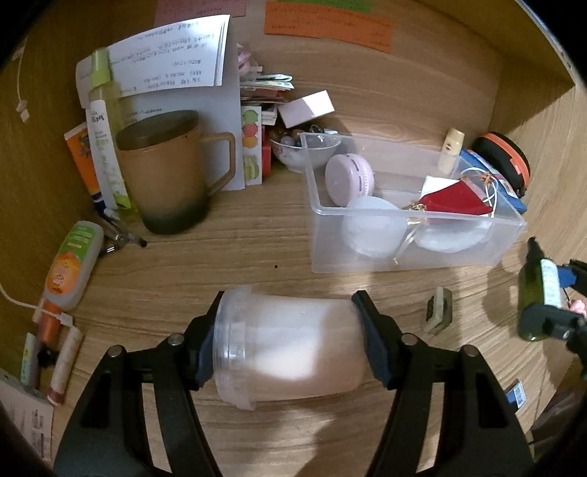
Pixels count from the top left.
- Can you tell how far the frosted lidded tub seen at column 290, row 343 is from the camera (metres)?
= 0.083
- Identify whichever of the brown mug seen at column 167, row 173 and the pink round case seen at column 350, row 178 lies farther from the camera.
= pink round case
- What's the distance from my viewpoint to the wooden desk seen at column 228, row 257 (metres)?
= 0.208
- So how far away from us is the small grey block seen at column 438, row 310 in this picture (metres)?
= 0.146
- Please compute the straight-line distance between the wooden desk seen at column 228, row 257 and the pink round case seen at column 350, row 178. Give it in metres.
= 0.147
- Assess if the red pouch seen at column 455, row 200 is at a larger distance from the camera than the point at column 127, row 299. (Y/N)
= Y
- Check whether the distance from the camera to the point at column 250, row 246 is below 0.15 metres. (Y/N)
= N
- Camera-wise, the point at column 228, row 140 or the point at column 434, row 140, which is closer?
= point at column 228, row 140
